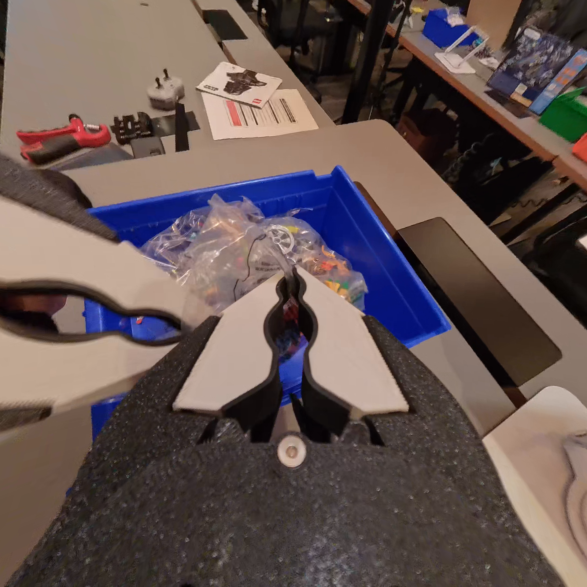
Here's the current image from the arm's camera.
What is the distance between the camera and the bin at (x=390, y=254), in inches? approximately 9.6 in
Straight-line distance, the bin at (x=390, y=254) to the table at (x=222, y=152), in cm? approximately 34.9 cm
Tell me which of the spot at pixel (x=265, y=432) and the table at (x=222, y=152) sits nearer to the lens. the spot at pixel (x=265, y=432)
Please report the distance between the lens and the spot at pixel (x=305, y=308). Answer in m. approximately 0.101 m
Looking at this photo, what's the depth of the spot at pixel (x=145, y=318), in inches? approximately 11.0 in
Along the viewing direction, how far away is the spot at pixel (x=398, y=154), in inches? approximately 18.9 in
